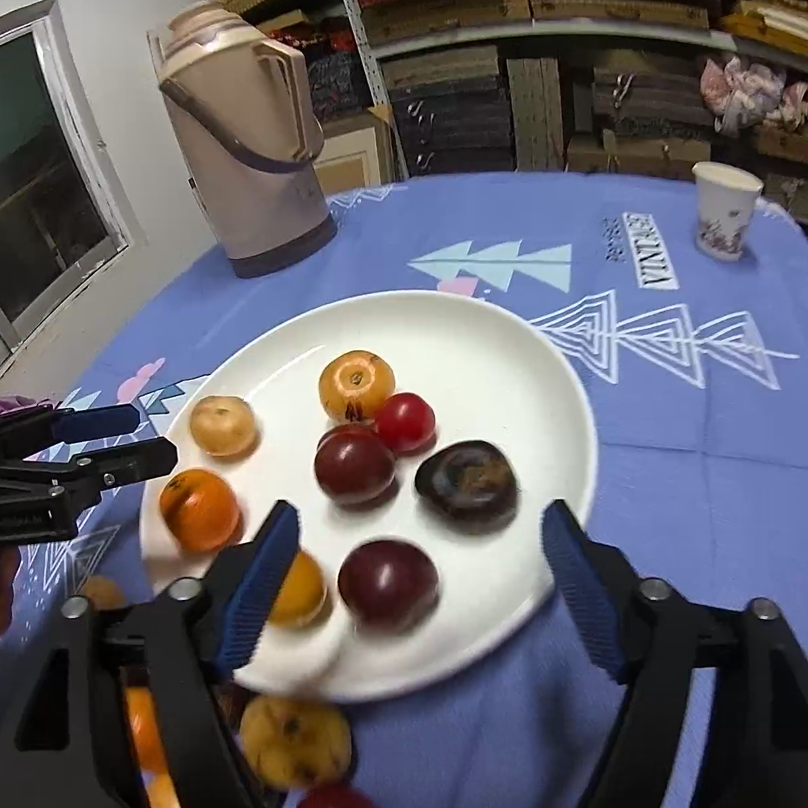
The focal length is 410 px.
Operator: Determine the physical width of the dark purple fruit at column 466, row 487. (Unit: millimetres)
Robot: Around 42 mm
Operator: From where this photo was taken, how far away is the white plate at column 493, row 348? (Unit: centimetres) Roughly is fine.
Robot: Around 25 cm
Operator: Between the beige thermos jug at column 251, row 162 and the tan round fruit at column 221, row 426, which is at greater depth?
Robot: The beige thermos jug
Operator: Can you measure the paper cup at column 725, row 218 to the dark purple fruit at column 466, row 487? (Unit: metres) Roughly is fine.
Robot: Around 0.35 m
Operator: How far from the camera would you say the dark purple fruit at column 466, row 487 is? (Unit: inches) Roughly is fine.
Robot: Around 7 in
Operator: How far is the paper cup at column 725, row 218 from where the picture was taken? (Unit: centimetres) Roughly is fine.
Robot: Around 27 cm
